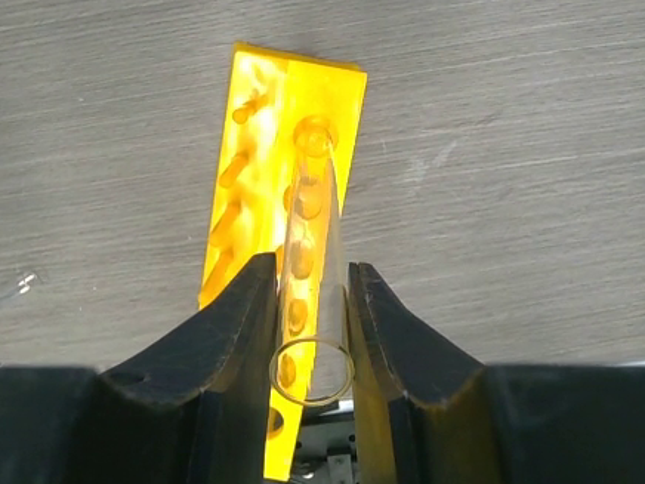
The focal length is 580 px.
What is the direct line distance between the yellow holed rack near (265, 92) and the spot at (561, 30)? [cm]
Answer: 18.8
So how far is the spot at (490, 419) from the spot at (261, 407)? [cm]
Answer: 9.0
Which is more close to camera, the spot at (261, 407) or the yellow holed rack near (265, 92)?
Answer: spot at (261, 407)
